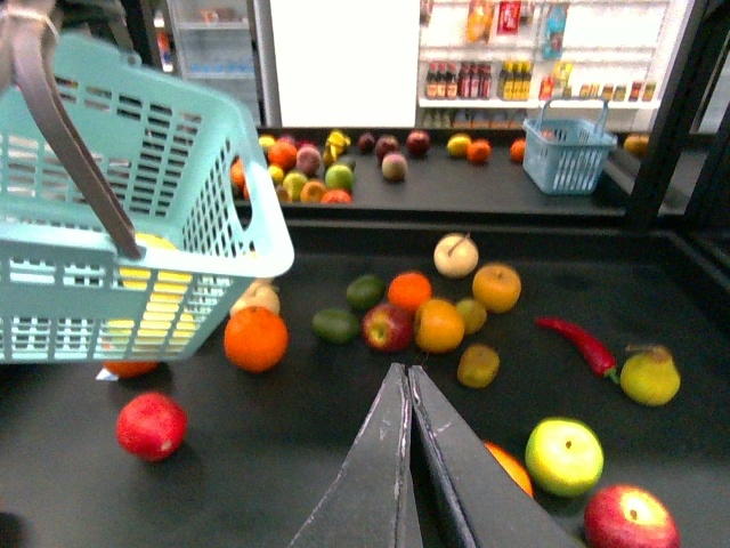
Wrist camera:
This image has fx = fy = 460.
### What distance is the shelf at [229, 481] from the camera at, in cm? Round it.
55 centimeters

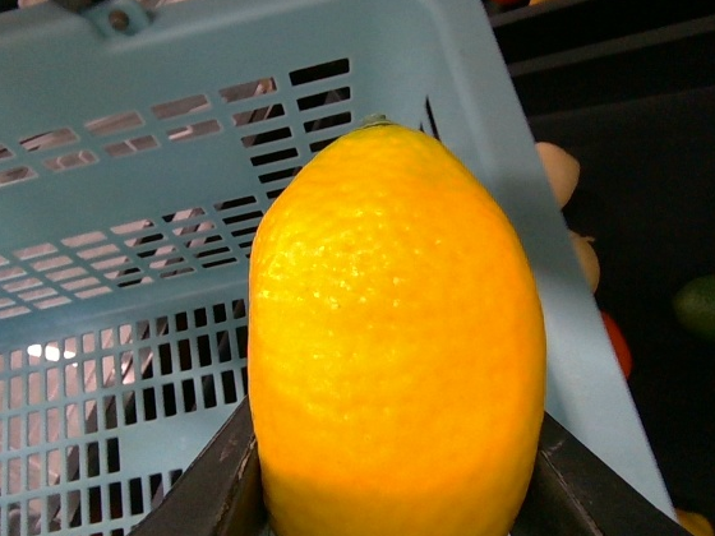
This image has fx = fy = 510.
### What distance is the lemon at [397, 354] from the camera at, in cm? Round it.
7 centimeters

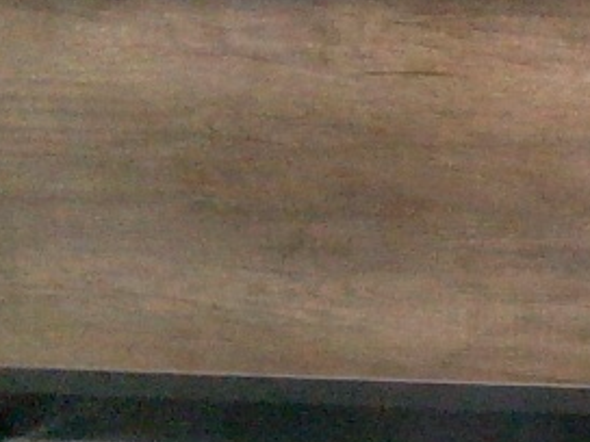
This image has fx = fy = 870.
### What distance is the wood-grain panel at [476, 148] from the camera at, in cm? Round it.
67 centimeters

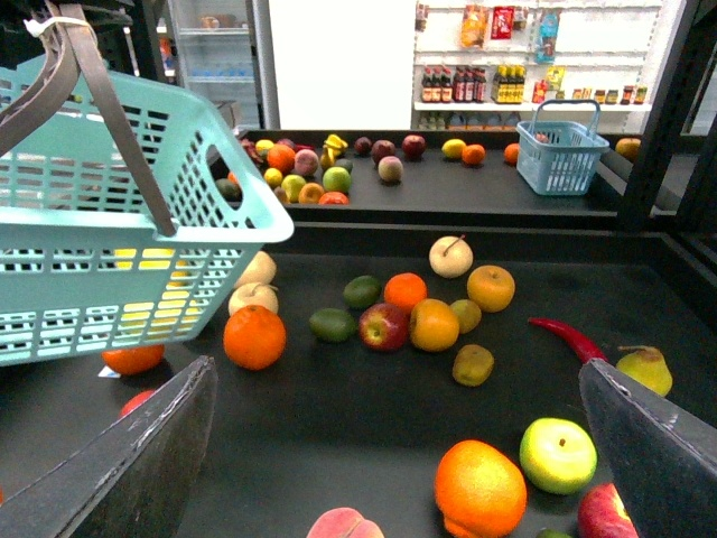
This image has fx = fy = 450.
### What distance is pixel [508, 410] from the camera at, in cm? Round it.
63 centimeters

